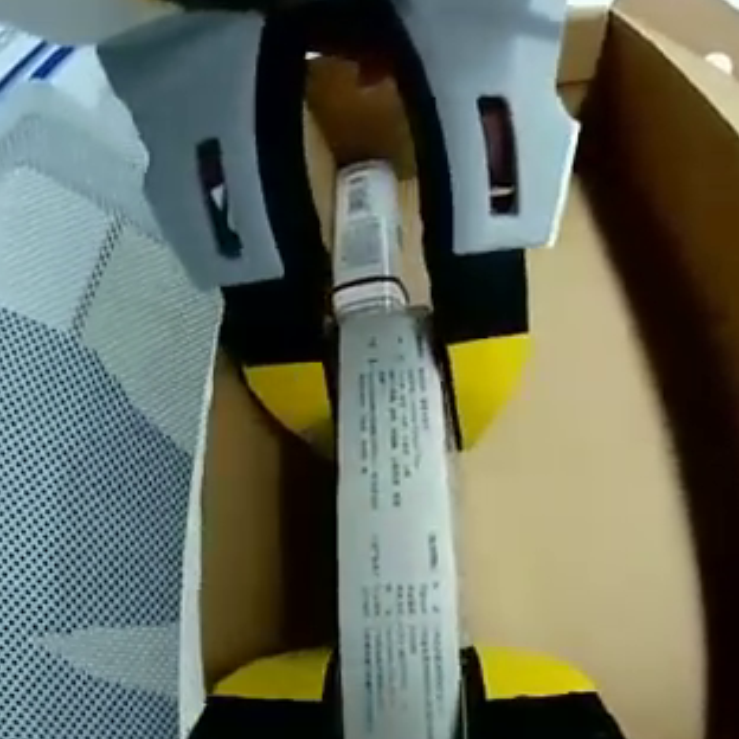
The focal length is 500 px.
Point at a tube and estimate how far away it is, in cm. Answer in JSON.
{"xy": [399, 557], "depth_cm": 11.3}
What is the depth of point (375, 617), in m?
0.108
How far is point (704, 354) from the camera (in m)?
0.159
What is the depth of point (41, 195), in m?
0.188
